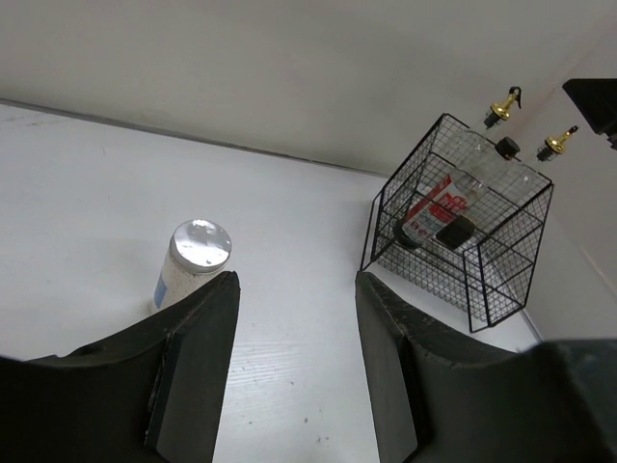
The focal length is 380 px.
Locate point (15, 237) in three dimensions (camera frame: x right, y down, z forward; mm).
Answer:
(-344, 1, 435)

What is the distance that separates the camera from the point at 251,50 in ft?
2.008

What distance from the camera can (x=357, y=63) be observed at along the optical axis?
68.6cm

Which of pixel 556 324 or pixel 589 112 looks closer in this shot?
pixel 589 112

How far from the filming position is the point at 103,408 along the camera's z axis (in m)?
0.055

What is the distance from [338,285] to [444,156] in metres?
0.295

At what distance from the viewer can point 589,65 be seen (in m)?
0.794

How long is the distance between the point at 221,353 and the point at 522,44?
89.3cm

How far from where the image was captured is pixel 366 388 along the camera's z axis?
1.721ft

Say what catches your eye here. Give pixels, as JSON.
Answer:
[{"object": "basket", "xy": [487, 280]}]

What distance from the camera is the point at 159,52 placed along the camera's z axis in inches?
22.53

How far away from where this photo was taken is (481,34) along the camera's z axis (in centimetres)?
71.1

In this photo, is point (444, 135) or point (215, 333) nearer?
point (215, 333)

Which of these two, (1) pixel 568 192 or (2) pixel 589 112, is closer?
(2) pixel 589 112

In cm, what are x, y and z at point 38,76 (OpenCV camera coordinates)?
(-40.2, -23.6, 54.9)

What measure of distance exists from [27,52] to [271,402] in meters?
0.580

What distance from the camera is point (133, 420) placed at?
0.064m

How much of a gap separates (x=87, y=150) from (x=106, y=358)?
594mm
